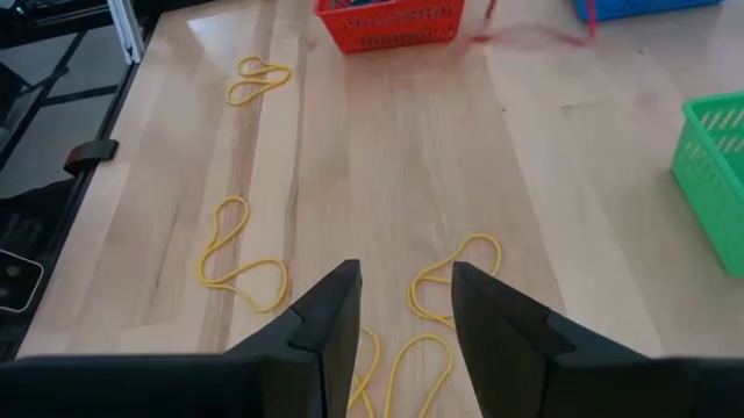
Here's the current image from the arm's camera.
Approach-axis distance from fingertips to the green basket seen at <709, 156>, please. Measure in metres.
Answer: In the gripper's forward direction, the gap from the tips to the green basket seen at <709, 156> measures 0.124 metres.
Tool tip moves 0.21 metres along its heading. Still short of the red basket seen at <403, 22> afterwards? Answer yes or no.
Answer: yes
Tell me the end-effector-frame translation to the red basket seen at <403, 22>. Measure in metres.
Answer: Measured from the fingertips in the gripper's frame, the red basket seen at <403, 22> lies 0.019 metres right, 0.100 metres up and 0.320 metres forward.
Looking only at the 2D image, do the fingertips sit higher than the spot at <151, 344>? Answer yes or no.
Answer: Yes.
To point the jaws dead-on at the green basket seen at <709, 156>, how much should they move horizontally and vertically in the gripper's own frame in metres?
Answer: The end effector points straight at the green basket seen at <709, 156> after shifting 0.190 metres right and 0.008 metres up.
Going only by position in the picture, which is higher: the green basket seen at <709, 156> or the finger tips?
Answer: In the picture, the green basket seen at <709, 156> appears higher than the finger tips.
